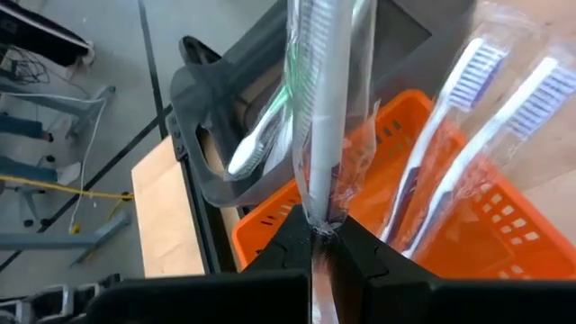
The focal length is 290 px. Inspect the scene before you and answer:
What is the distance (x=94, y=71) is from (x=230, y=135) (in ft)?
10.03

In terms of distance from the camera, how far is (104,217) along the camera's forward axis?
193.4 cm

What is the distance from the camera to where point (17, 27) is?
238.5 cm

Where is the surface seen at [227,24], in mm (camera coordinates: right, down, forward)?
(-383, -850, 1760)

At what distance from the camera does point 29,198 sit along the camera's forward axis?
2480 millimetres

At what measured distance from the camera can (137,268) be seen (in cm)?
159.1

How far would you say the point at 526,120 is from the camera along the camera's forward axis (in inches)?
4.65

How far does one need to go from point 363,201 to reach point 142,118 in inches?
83.70

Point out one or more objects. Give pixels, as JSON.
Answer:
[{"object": "clear-wrapped white toothbrush", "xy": [324, 108]}]

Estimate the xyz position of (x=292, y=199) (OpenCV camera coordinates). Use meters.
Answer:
(0.002, 0.023, 0.196)

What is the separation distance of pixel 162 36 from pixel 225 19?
0.66 m

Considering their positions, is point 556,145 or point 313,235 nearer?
point 313,235

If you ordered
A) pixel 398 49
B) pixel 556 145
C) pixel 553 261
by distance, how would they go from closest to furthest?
pixel 553 261 → pixel 556 145 → pixel 398 49

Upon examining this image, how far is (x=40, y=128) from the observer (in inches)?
97.49

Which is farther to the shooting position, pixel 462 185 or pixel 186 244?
pixel 186 244

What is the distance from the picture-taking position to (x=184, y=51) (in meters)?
0.30

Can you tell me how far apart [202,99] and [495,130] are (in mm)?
221

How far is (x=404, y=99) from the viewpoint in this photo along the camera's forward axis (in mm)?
163
